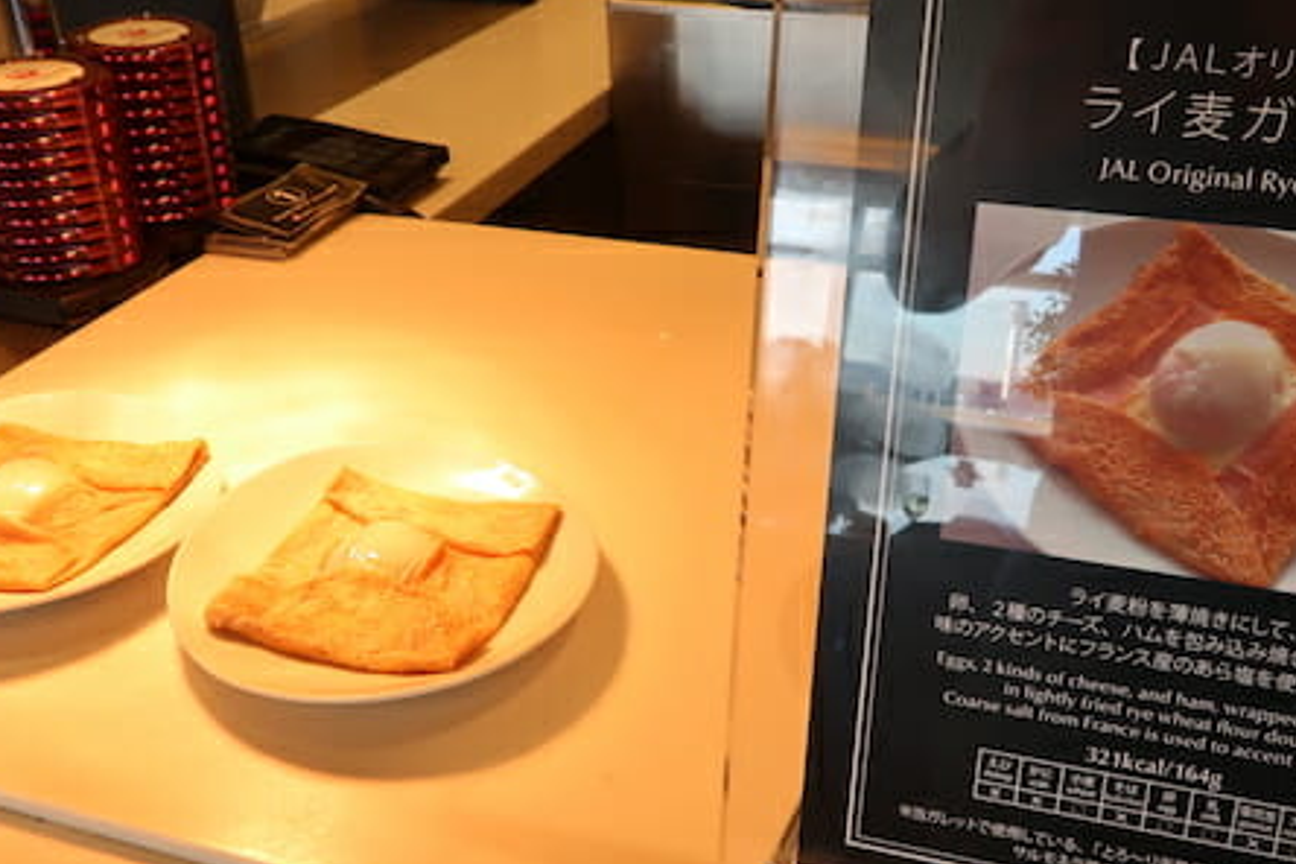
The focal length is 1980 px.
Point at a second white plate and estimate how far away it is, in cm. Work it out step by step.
Pixel: (290, 506)
Endpoints: (170, 591), (596, 544)
Size in the image = √((596 - 170)² + (591 - 544)²) = 429 px
Actual size ≈ 17.0 cm
Depth = focal length × actual size / size in the image = 1980 × 17.0 / 429 = 78.5 cm
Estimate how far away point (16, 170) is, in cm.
111.2
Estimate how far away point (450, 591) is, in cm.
76.0
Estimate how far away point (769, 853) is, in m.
0.64
